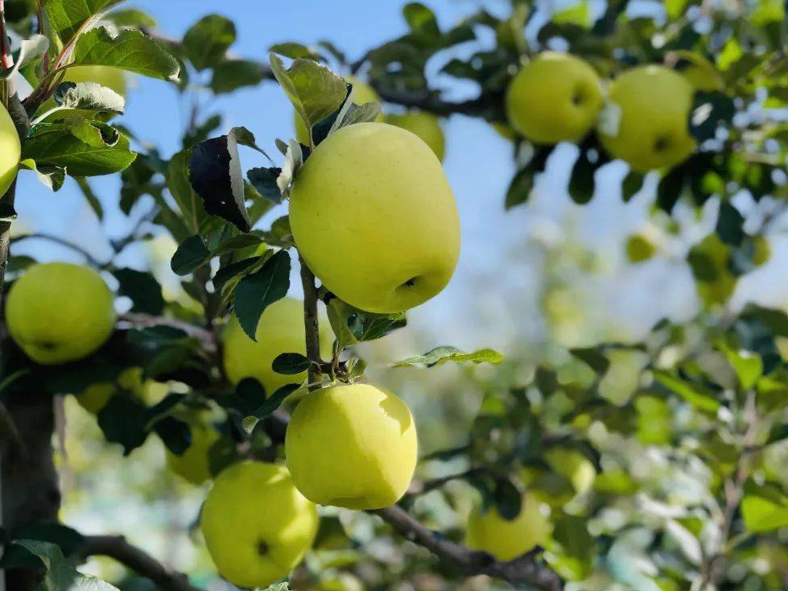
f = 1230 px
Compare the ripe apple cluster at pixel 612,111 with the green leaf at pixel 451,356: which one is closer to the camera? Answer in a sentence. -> Of the ripe apple cluster at pixel 612,111 and the green leaf at pixel 451,356, nearest the camera position is the green leaf.
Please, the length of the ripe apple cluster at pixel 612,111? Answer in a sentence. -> Based on the photo, the length of the ripe apple cluster at pixel 612,111 is estimated at 14.4 cm.
